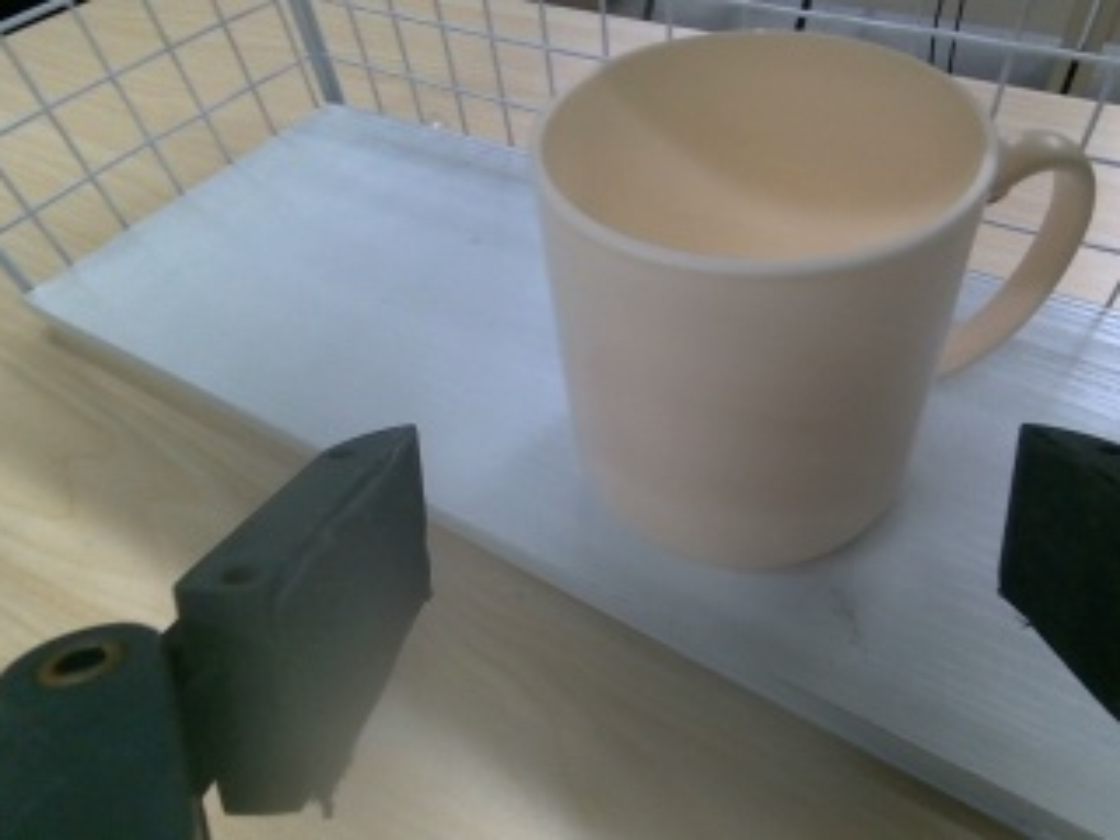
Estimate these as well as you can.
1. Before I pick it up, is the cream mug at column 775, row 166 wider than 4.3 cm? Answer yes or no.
yes
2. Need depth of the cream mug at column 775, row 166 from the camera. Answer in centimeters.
The camera is 17.7 cm from the cream mug at column 775, row 166.
